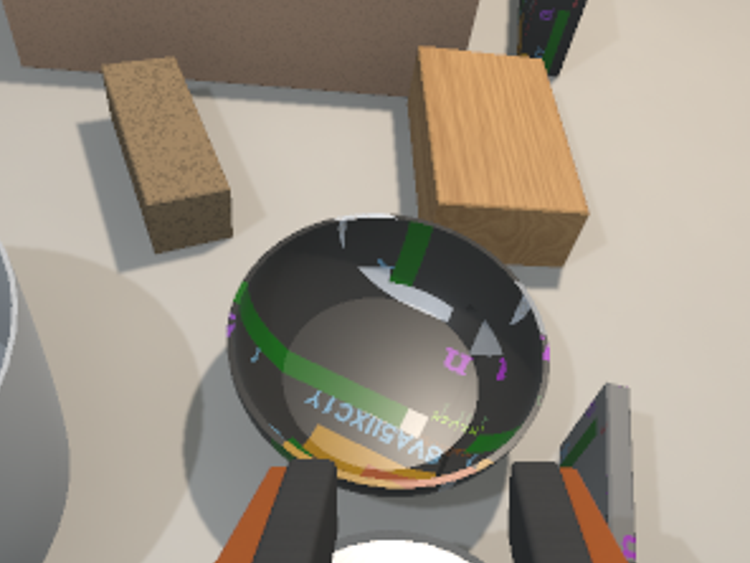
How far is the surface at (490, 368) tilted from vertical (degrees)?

47°.

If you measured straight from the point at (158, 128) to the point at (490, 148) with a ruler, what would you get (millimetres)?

133 millimetres.

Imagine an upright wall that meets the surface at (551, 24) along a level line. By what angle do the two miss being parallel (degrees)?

0°.

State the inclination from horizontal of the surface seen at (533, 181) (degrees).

0°.

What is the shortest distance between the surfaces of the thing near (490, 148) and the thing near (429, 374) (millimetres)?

12 millimetres.

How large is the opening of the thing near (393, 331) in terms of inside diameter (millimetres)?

99 millimetres.

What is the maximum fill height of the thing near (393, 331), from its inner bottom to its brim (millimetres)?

28 millimetres.

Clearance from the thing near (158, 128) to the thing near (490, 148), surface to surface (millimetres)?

77 millimetres.

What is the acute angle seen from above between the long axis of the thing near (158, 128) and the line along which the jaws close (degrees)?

64°.

